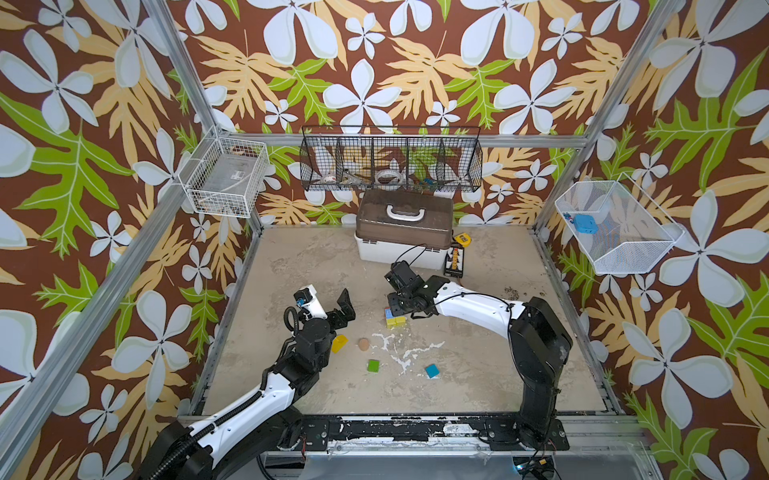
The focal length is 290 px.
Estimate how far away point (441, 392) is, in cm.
83.2
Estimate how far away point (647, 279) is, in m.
0.744
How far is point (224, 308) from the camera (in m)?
1.038
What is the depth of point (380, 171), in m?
1.002
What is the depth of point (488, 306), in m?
0.553
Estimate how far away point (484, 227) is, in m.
1.250
